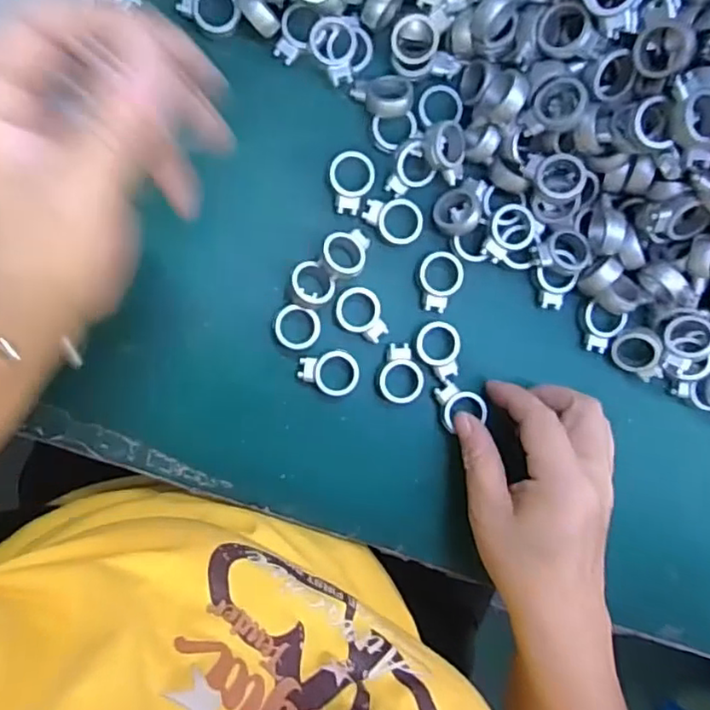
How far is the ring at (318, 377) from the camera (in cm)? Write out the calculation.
Edges: (296, 373), (360, 373)
True size: about 3.6 cm
Apparent size = 360 - 296 = 64 px
Focal length: about 610 px
Distance from the camera = focal length * true size / apparent size = 610 * 3.6 / 64 = 34.3 cm
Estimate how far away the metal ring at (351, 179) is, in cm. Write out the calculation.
Edges: (351, 150), (351, 215)
True size: about 3.6 cm
Apparent size = 215 - 150 = 65 px
Distance from the camera = focal length * true size / apparent size = 610 * 3.6 / 65 = 33.8 cm
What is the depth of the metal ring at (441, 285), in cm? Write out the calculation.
Edges: (441, 251), (441, 312)
True size: about 3.6 cm
Apparent size = 312 - 251 = 61 px
Distance from the camera = focal length * true size / apparent size = 610 * 3.6 / 61 = 36.0 cm
